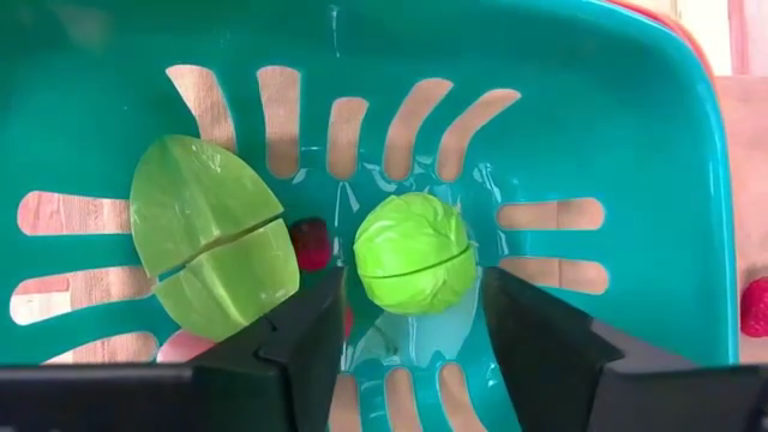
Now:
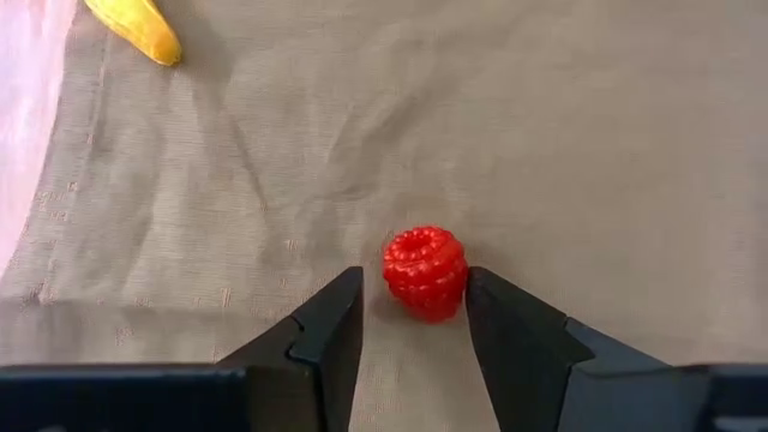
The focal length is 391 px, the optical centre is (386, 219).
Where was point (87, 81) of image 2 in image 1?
out of view
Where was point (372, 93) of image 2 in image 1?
out of view
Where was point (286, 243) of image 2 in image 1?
out of view
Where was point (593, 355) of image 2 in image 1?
on the gripper
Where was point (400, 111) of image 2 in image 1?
out of view
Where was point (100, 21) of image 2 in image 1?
out of view
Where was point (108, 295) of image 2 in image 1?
out of view
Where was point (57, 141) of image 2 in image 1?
out of view
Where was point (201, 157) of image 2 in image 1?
out of view
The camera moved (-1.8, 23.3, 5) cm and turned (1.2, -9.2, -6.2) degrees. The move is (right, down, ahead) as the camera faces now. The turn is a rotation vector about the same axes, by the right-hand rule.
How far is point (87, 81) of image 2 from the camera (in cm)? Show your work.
Match in image 1: out of view, so can't triangulate
Estimated depth ≈ 11.2 cm
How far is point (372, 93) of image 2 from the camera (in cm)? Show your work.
Match in image 1: out of view, so can't triangulate
Estimated depth ≈ 11.8 cm
